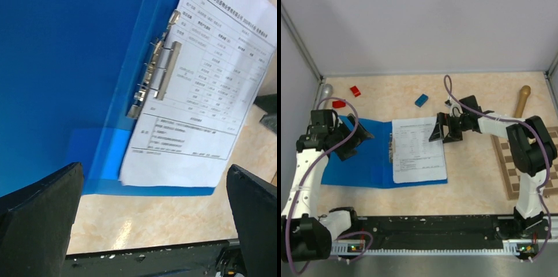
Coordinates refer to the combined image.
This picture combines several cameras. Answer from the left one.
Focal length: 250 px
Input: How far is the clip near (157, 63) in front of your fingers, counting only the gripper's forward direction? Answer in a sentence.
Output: The remaining forward travel before the fingers are even with the clip near (157, 63) is 0.181 m.
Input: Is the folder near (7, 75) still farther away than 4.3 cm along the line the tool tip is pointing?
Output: yes
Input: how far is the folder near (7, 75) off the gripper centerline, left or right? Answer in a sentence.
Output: Taken left-right from the claw, the folder near (7, 75) is located 0.132 m to the left.
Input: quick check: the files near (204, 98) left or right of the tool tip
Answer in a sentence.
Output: With the gripper as reference, the files near (204, 98) sits to the right.
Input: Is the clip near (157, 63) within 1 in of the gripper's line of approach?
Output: no
